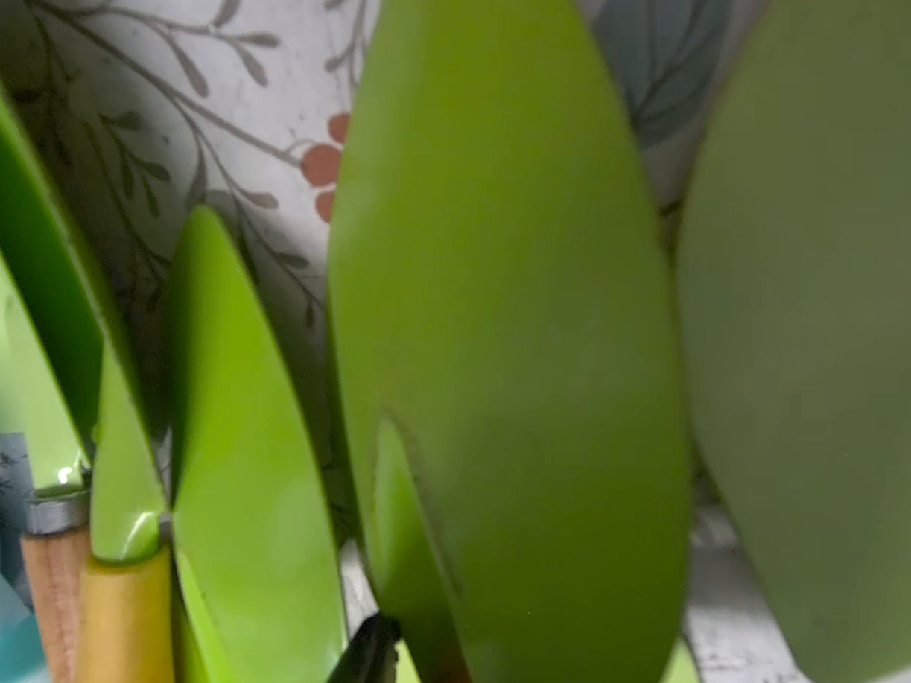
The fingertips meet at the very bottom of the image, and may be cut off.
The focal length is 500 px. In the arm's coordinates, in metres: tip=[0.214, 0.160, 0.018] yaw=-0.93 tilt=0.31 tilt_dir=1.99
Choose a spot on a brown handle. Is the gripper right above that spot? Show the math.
Brown handle: at (53, 554)
Spot straight below the gripper: (475, 641)
Offset right in the picture ~ -0.101 m
Offset up in the picture ~ -0.003 m
Picture right, in the arm's axes = (cos(yaw), sin(yaw)) = (cos(-0.93), sin(-0.93)) = (0.598, -0.802)
Picture up, in the arm's axes = (-sin(yaw), cos(yaw)) = (0.802, 0.598)
Move = offset right * picture right + offset up * picture up = -0.101 * (0.598, -0.802) + (-0.003) * (0.802, 0.598) = (-0.063, 0.079) m
New position = tip + move = (0.214, 0.160) + (-0.063, 0.079) = (0.151, 0.239) m
Distance to move = sqrt((-0.063)**2 + 0.079**2) = 0.101 m
Lined up (within 0.02 m)? 0.101 >= 0.02, so no
